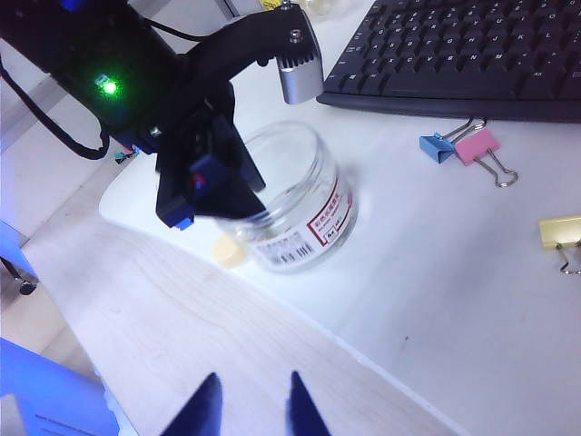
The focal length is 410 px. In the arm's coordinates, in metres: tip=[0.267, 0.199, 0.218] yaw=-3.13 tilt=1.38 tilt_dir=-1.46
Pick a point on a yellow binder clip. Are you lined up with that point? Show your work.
Yellow binder clip: pixel (559, 232)
Spot straight below the gripper: below the picture
Error right in the picture ≈ 0.104 m
Error up in the picture ≈ 0.120 m
Picture right, in the arm's axes = (cos(yaw), sin(yaw)) = (cos(-3.13), sin(-3.13)) = (-1.000, -0.012)
Picture up, in the arm's axes = (-sin(yaw), cos(yaw)) = (0.012, -1.000)
Move = error right · picture right + error up · picture up = 0.104 · (-1.000, -0.012) + 0.120 · (0.012, -1.000) = (-0.103, -0.121) m
New position = tip + move = (0.267, 0.199) + (-0.103, -0.121) = (0.164, 0.078) m
Length of the move = √((-0.103)² + (-0.121)²) = 0.159 m
Lined up (within 0.02 m)? 0.159 ≥ 0.02, so no
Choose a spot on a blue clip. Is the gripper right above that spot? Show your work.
Blue clip: pixel (438, 147)
Spot straight below the gripper: below the picture
Error right in the picture ≈ 0.061 m
Error up in the picture ≈ 0.215 m
Picture right, in the arm's axes = (cos(yaw), sin(yaw)) = (cos(-3.13), sin(-3.13)) = (-1.000, -0.012)
Picture up, in the arm's axes = (-sin(yaw), cos(yaw)) = (0.012, -1.000)
Move = error right · picture right + error up · picture up = 0.061 · (-1.000, -0.012) + 0.215 · (0.012, -1.000) = (-0.058, -0.216) m
New position = tip + move = (0.267, 0.199) + (-0.058, -0.216) = (0.209, -0.017) m
Length of the move = √((-0.058)² + (-0.216)²) = 0.224 m
Lined up (within 0.02 m)? 0.224 ≥ 0.02, so no
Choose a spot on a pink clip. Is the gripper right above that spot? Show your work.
Pink clip: pixel (473, 147)
Spot straight below the gripper: below the picture
Error right in the picture ≈ 0.083 m
Error up in the picture ≈ 0.206 m
Picture right, in the arm's axes = (cos(yaw), sin(yaw)) = (cos(-3.13), sin(-3.13)) = (-1.000, -0.012)
Picture up, in the arm's axes = (-sin(yaw), cos(yaw)) = (0.012, -1.000)
Move = error right · picture right + error up · picture up = 0.083 · (-1.000, -0.012) + 0.206 · (0.012, -1.000) = (-0.081, -0.207) m
New position = tip + move = (0.267, 0.199) + (-0.081, -0.207) = (0.186, -0.008) m
Length of the move = √((-0.081)² + (-0.207)²) = 0.222 m
Lined up (within 0.02 m)? 0.222 ≥ 0.02, so no
